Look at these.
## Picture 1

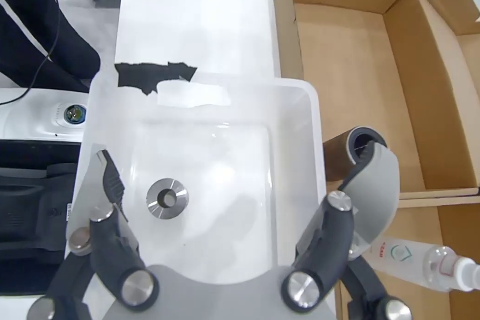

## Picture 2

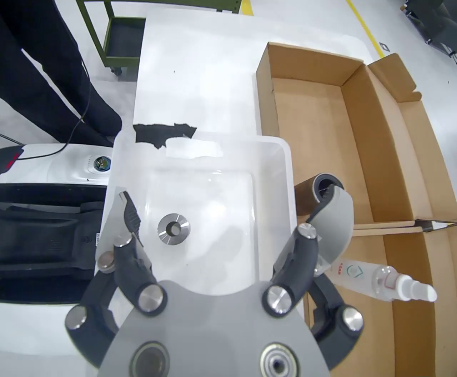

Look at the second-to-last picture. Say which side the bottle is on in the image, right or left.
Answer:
Right.
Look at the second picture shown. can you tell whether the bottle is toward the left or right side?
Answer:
Right.
